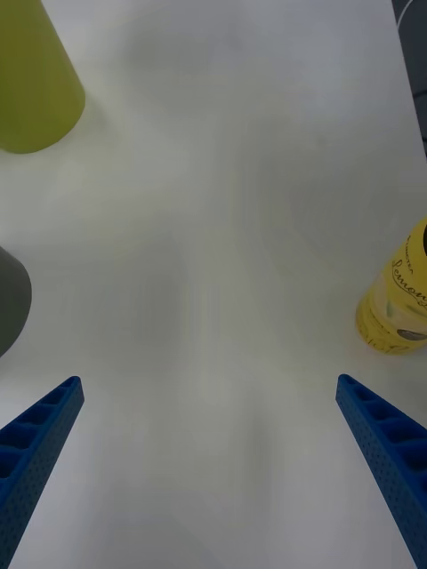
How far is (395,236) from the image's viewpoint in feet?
1.17

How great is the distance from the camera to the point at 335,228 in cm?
37.2

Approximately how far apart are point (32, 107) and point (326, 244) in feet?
1.31

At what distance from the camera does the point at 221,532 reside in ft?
0.96

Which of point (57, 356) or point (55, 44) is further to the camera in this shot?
point (55, 44)

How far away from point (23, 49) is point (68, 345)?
0.34 meters

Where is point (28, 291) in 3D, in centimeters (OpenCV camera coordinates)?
(-21.5, 0.6, 40.8)

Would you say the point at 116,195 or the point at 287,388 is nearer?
the point at 287,388

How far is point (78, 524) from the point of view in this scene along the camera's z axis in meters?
0.32

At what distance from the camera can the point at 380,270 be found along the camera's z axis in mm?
348

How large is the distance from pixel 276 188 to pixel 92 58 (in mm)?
386

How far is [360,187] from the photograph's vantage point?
15.11 inches

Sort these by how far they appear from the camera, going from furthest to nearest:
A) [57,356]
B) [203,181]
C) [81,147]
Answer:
1. [81,147]
2. [203,181]
3. [57,356]

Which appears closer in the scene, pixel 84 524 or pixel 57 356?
pixel 84 524

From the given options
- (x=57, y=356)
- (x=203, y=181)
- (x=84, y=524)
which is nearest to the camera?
(x=84, y=524)

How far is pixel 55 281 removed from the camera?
1.352 feet

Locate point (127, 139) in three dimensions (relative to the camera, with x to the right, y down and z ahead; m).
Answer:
(-0.114, -0.199, 0.471)

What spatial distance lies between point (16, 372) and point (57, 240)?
0.16 m

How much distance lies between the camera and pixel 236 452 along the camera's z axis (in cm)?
31.4

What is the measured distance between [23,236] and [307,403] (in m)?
0.39

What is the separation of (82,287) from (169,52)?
37.8cm

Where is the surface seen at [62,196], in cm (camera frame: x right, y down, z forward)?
(-19.6, -11.7, 45.6)

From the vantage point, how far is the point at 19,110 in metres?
0.43
